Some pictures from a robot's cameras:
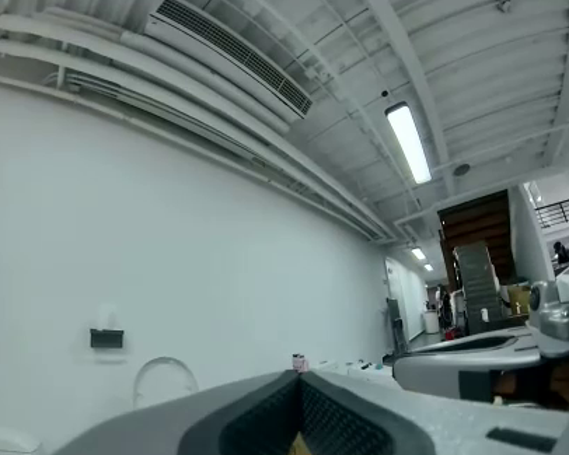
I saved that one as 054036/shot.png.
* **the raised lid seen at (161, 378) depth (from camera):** 2.6 ft
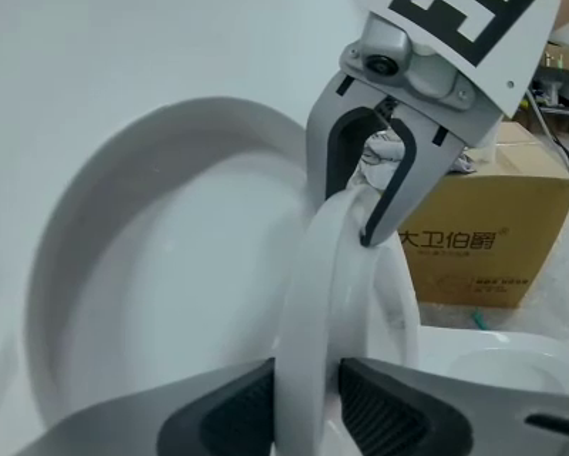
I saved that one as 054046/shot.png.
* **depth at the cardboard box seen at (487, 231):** 1.7 ft
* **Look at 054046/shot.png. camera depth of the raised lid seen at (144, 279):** 0.4 ft
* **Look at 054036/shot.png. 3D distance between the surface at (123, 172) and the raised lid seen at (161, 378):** 4.3 ft
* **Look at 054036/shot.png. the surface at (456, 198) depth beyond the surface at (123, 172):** 4.9 ft
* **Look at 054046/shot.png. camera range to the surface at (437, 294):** 2.5 ft
